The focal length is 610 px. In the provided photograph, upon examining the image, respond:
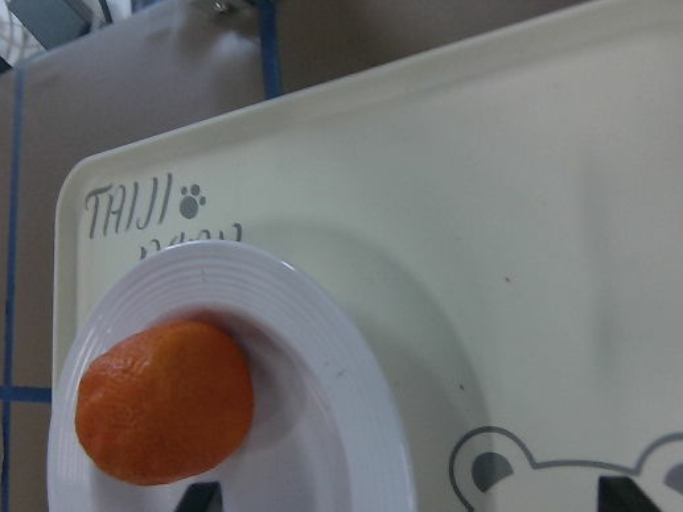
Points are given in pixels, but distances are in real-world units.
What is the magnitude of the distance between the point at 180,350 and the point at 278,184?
3.77 inches

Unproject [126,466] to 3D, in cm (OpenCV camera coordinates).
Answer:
(-8.8, 8.6, 25.2)

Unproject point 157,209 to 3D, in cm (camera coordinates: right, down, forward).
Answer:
(-10.5, -2.7, 35.5)

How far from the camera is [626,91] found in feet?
0.712

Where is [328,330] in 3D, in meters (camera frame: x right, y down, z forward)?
(-0.005, 0.030, 0.244)

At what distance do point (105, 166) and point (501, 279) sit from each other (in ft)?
0.856

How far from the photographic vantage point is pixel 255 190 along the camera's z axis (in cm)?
31.5

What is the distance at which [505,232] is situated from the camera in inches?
9.38

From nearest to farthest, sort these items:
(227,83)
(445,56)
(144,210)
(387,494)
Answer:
(387,494) < (445,56) < (227,83) < (144,210)

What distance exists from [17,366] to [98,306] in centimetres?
14.8

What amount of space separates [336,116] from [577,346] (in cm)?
15.0

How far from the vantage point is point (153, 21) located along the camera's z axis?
37.4cm

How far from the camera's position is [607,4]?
22.0 centimetres

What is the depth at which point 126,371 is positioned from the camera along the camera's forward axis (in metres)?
0.254

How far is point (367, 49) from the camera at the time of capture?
0.284m

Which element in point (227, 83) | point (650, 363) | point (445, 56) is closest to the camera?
point (650, 363)

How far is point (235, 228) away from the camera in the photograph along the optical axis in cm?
32.1

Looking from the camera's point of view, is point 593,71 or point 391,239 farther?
point 391,239

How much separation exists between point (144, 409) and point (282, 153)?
0.449 feet

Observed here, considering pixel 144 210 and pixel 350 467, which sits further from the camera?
pixel 144 210

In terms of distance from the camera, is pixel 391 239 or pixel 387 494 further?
pixel 391 239

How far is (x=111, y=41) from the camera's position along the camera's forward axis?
1.304ft

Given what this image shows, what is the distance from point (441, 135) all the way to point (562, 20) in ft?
0.206
